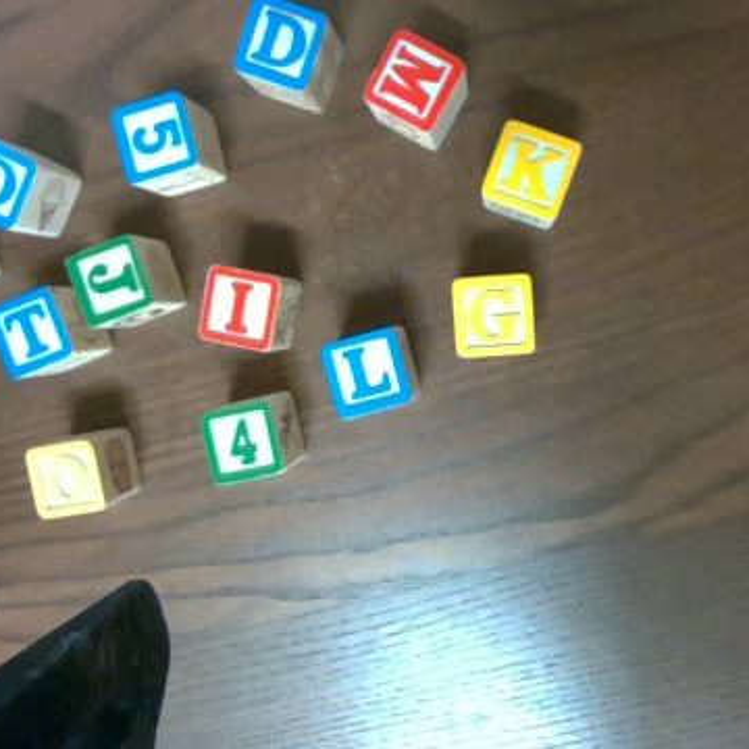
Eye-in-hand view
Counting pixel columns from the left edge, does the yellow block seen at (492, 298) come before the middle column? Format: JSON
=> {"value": "no"}
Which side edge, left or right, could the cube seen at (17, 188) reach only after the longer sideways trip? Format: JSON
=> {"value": "right"}
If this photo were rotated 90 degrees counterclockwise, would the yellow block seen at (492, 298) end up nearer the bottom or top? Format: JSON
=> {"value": "top"}
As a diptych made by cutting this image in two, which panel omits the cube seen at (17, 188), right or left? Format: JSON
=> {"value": "right"}
